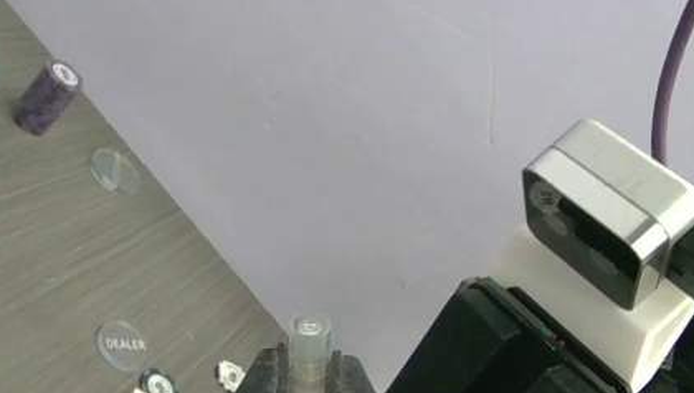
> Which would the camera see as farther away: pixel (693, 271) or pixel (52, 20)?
Pixel (52, 20) lies farther out.
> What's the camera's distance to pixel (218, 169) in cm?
Estimated at 82.9 centimetres.
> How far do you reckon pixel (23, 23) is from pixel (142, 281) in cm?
About 37.9 centimetres.
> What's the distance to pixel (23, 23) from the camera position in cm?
Approximately 85.2 centimetres.
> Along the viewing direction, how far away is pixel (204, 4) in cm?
The depth is 79.8 centimetres.
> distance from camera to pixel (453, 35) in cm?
I'd say 73.7 centimetres.
